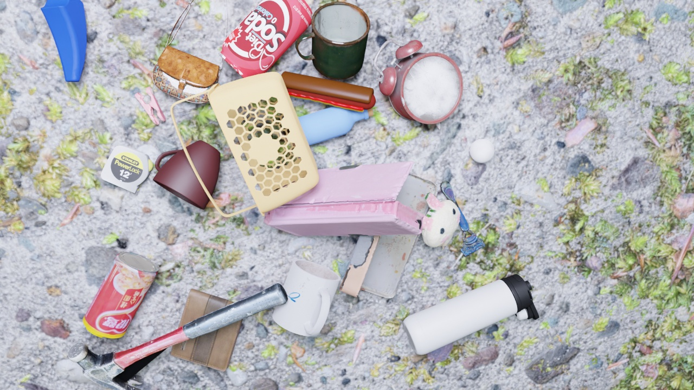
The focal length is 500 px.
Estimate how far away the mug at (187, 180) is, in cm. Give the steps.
Edge pixels: (158, 156), (216, 185)
Real size ≈ 10.0 cm
Size in the image = √((216 - 158)² + (185 - 156)²) = 65 px
Depth = focal length · real size / size in the image = 500 · 10.0 / 65 = 76.9 cm
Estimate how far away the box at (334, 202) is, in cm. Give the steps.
Edge pixels: (264, 218), (422, 213)
Real size ≈ 23.5 cm
Size in the image = √((422 - 264)² + (218 - 213)²) = 158 px
Depth = focal length · real size / size in the image = 500 · 23.5 / 158 = 74.4 cm
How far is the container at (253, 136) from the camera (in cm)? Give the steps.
Edge pixels: (218, 85), (268, 211)
Real size ≈ 19.4 cm
Size in the image = √((268 - 218)² + (211 - 85)²) = 136 px
Depth = focal length · real size / size in the image = 500 · 19.4 / 136 = 71.3 cm
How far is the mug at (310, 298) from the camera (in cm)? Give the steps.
Edge pixels: (319, 264), (292, 332)
Real size ≈ 11.8 cm
Size in the image = √((319 - 292)² + (332 - 264)²) = 73 px
Depth = focal length · real size / size in the image = 500 · 11.8 / 73 = 80.8 cm
